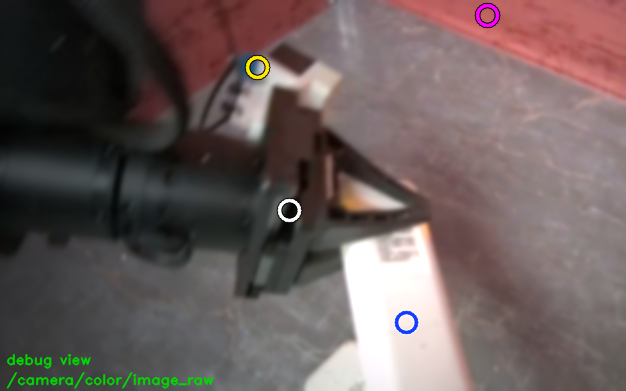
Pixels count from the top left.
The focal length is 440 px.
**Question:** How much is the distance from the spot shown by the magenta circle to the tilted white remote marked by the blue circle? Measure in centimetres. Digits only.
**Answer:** 51.9

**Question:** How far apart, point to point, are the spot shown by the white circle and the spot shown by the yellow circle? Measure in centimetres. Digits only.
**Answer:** 10.6

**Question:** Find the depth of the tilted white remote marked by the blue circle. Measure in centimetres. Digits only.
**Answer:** 21.4

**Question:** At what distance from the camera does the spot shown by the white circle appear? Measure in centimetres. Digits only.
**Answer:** 21.2

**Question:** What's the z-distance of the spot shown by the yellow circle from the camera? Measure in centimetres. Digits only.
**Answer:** 28.0

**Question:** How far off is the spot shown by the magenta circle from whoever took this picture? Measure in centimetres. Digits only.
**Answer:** 58.4

